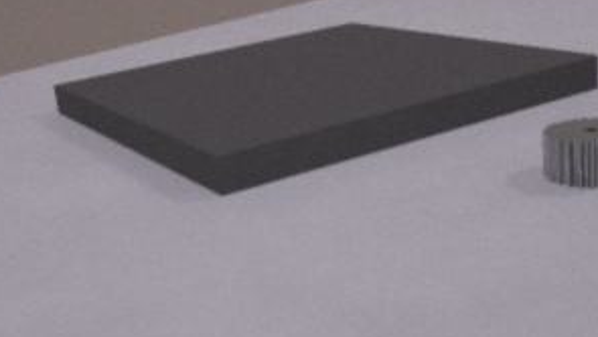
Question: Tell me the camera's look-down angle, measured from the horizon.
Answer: approx. 17 deg

